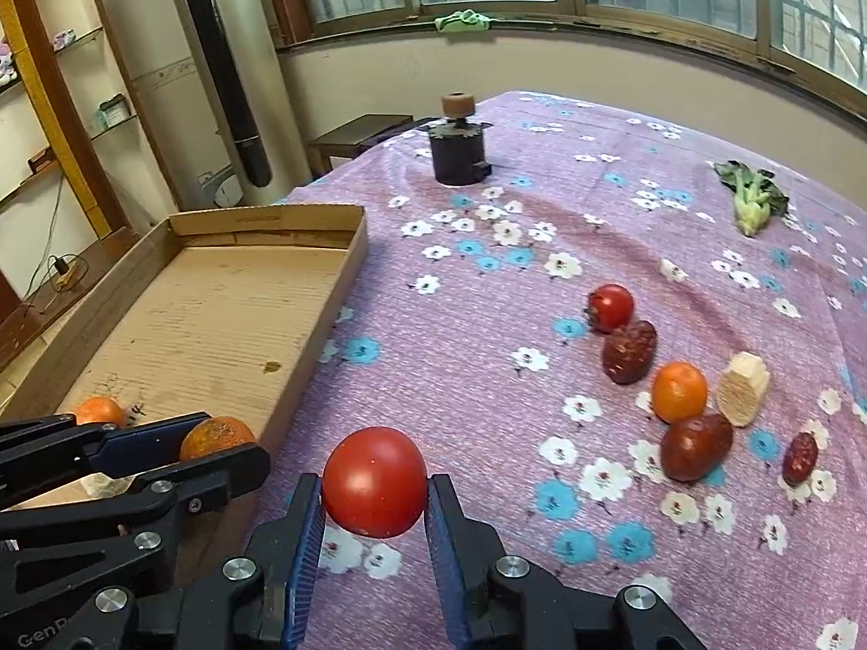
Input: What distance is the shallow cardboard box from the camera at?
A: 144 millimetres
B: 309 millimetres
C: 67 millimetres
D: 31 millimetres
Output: B
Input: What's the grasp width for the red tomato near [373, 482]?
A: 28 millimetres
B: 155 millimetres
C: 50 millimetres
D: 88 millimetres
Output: A
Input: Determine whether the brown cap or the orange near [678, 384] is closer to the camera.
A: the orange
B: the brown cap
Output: A
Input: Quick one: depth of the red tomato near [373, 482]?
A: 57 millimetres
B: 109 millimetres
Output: B
